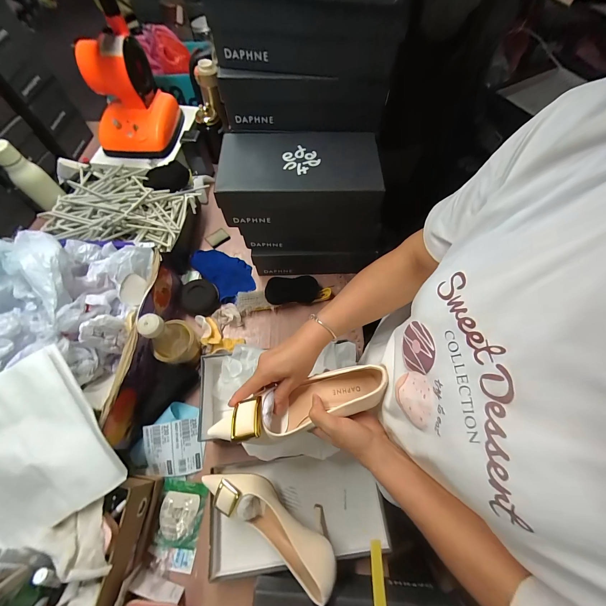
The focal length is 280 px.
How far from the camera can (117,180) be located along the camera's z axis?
26.84 inches

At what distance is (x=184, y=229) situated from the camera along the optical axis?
69.5cm

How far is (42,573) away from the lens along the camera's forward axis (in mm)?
360

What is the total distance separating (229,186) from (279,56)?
0.218 meters

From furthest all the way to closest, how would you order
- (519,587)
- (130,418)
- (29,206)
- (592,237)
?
(29,206), (130,418), (519,587), (592,237)

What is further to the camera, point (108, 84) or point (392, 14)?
point (108, 84)

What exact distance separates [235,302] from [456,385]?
1.731 ft

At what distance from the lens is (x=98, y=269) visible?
1.782 ft

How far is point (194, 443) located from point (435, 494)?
435 millimetres

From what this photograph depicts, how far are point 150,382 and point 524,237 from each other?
62.3 centimetres

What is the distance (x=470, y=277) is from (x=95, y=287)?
24.60 inches

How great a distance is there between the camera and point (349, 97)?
0.499 metres

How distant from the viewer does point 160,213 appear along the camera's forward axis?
2.239ft

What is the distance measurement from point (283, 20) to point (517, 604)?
2.282 ft

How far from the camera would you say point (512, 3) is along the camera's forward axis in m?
0.783

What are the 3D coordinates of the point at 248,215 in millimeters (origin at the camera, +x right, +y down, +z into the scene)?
(-103, -166, 524)

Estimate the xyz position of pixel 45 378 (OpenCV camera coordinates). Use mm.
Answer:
(-385, 112, 413)

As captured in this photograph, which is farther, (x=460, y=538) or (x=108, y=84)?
(x=108, y=84)

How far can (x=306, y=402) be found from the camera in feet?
1.330

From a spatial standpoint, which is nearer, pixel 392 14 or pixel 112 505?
pixel 392 14

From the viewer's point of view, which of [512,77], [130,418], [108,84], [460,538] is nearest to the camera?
[460,538]

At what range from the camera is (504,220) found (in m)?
0.231

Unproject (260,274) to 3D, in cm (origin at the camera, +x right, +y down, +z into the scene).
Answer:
(-11.0, -7.4, 71.3)
